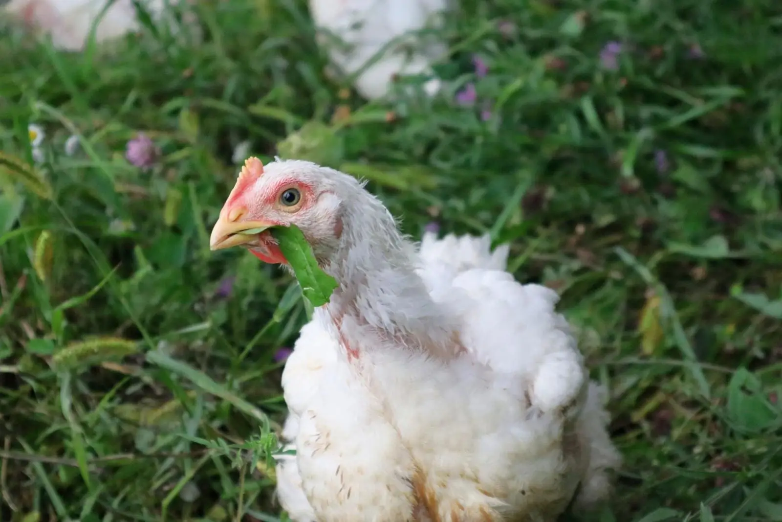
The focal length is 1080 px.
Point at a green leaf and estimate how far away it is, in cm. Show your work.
Pixel: (204, 383)
Edge pixels: (148, 351), (274, 423)
Size in pixels = √((274 - 148)² + (423 - 351)²) = 145 px
True size ≈ 7.0 cm
Depth = focal length · true size / size in pixels = 1080 · 7.0 / 145 = 52.1 cm
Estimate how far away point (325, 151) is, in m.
0.651
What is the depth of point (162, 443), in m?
0.530
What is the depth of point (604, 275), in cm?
64.1
